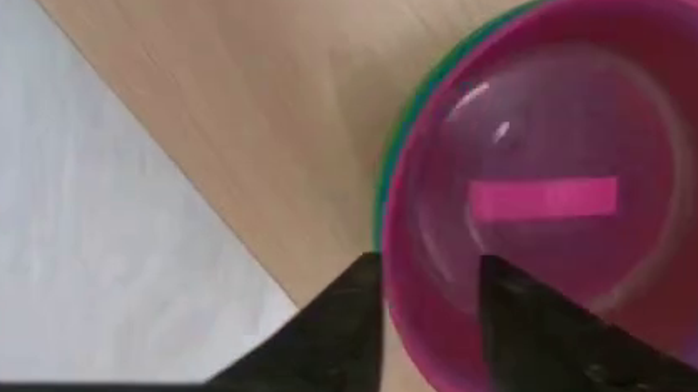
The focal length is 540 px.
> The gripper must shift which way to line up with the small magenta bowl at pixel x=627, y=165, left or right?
Right.
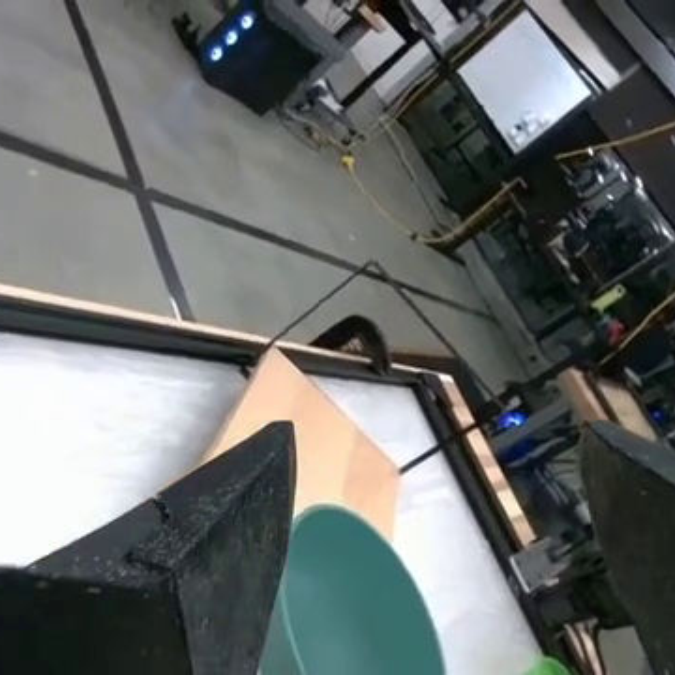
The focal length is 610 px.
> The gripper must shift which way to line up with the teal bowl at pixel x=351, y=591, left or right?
Left.
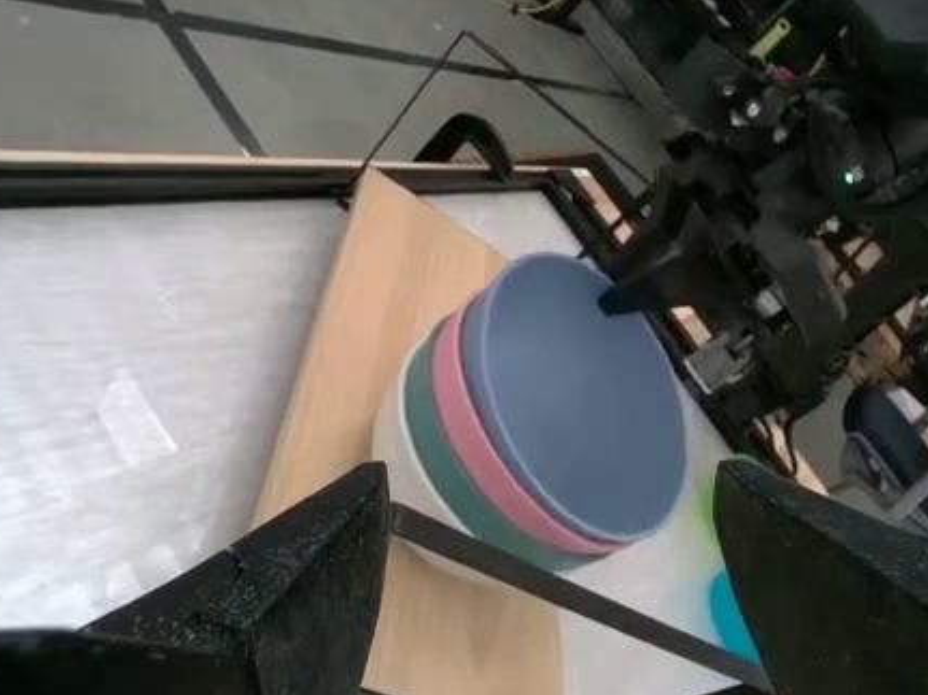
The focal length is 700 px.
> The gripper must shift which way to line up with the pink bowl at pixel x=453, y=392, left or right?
Left.
